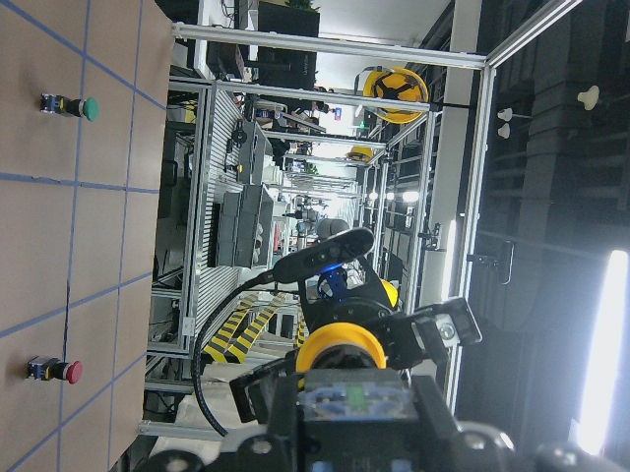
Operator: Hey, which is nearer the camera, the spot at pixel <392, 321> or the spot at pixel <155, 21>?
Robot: The spot at pixel <392, 321>.
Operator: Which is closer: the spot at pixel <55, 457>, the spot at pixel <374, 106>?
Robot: The spot at pixel <55, 457>.
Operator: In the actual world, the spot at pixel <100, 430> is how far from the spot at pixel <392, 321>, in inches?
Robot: Approximately 41.7 inches.
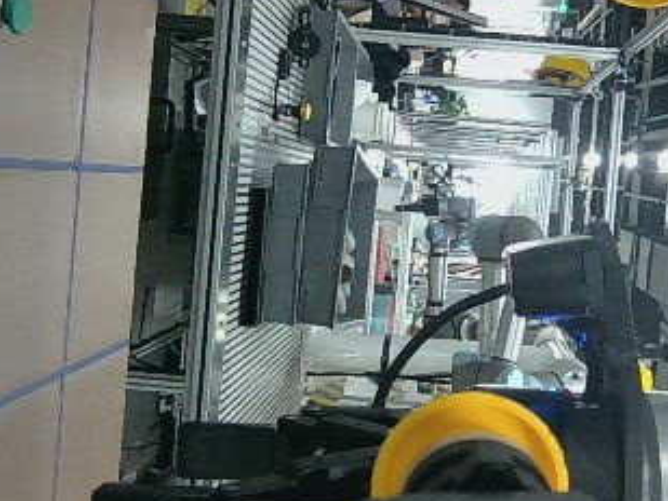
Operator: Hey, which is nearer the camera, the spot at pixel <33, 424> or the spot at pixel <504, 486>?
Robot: The spot at pixel <504, 486>.
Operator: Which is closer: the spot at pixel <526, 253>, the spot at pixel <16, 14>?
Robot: The spot at pixel <526, 253>.
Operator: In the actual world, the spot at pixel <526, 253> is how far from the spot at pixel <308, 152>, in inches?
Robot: Approximately 90.5 inches.
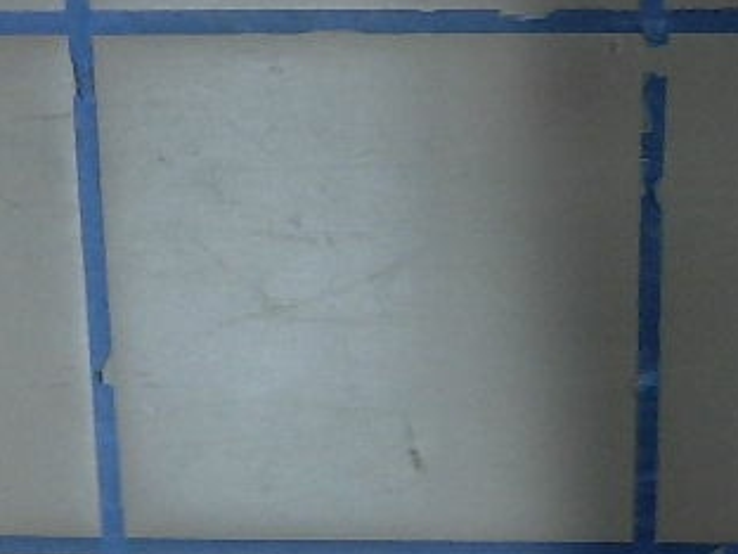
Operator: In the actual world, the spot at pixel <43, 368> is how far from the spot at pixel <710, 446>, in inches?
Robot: Approximately 11.8 inches.
